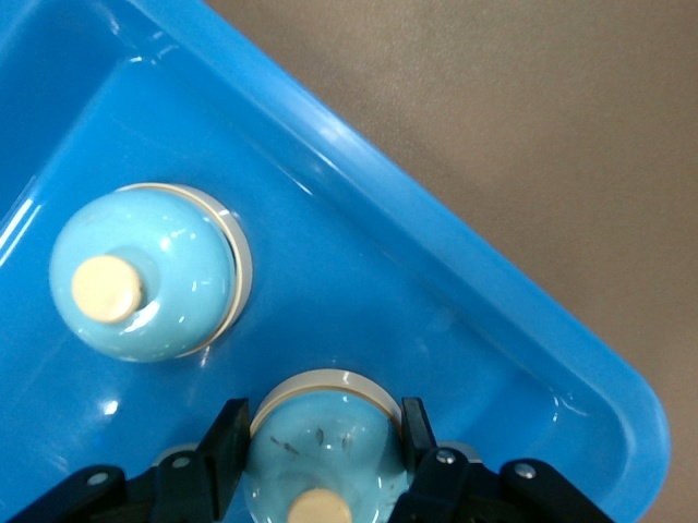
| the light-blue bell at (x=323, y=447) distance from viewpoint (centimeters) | 13.0 |
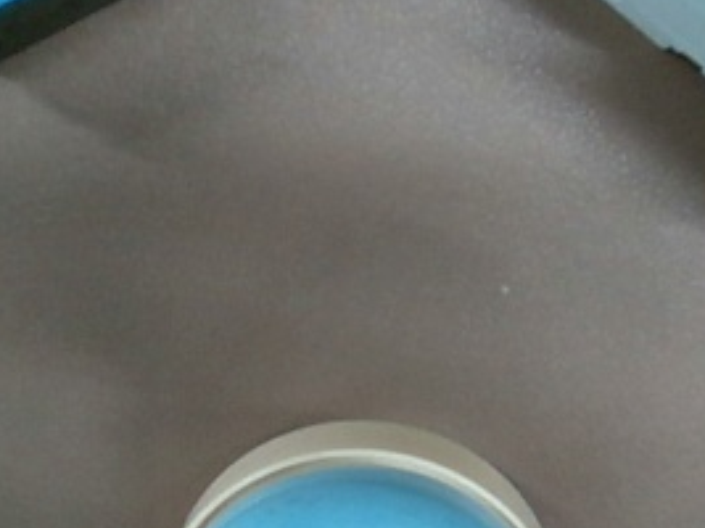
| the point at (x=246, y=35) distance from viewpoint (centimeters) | 15.1 |
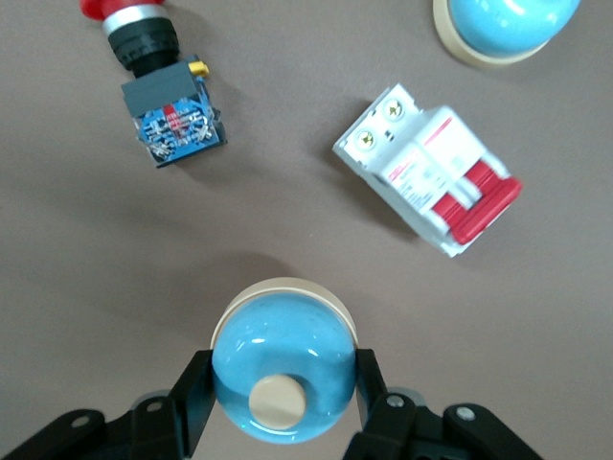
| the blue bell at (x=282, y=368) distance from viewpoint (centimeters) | 12.9 |
